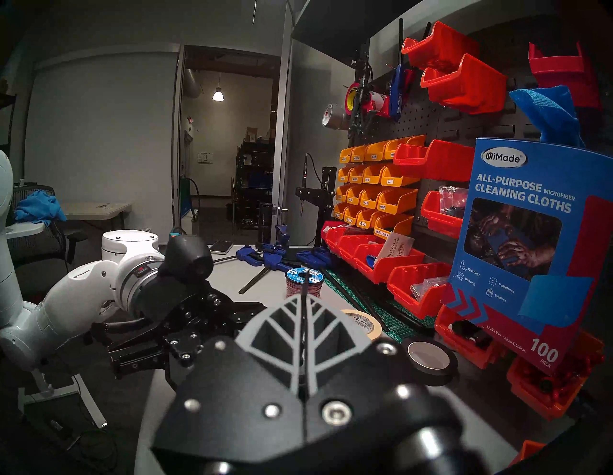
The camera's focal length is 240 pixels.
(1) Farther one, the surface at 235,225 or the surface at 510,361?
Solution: The surface at 235,225
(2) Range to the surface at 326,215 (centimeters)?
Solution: 95.4 centimetres
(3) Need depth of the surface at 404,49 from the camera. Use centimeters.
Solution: 45.3 centimetres
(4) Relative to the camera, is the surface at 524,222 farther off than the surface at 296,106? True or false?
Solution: False
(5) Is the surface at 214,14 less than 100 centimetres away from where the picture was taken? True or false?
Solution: False
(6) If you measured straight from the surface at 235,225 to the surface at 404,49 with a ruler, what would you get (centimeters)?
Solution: 430.8 centimetres
